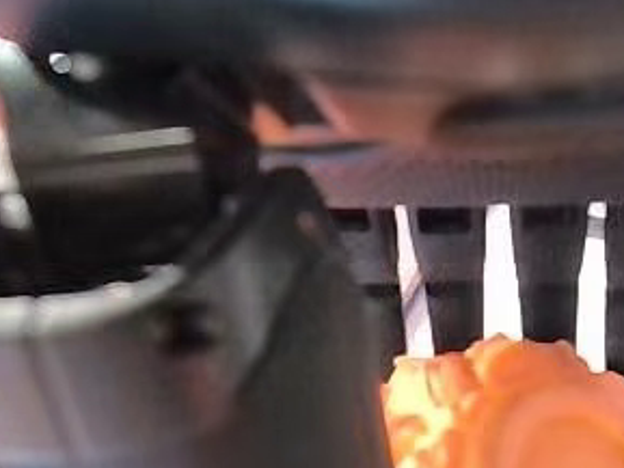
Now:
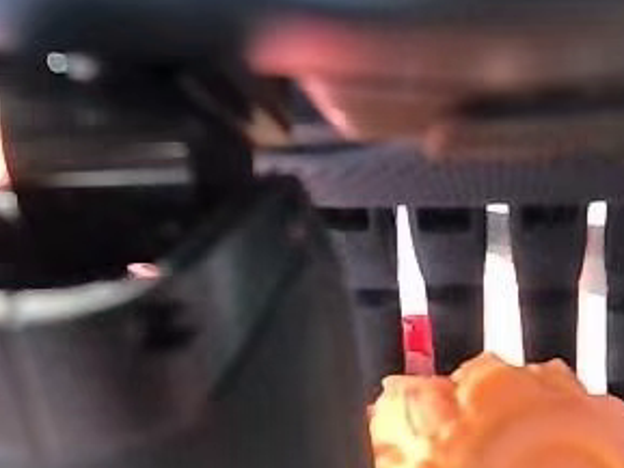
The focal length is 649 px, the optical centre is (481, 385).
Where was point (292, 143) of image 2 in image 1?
on the gripper
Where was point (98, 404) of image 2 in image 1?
on the gripper
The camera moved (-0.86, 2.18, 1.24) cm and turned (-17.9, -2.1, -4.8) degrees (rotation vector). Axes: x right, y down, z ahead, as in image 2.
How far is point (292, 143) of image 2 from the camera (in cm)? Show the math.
In image 1: it moves with the camera, so can't triangulate
Depth by eye ≈ 5.9 cm
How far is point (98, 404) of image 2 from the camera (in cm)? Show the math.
In image 1: it moves with the camera, so can't triangulate
Depth by eye ≈ 4.6 cm
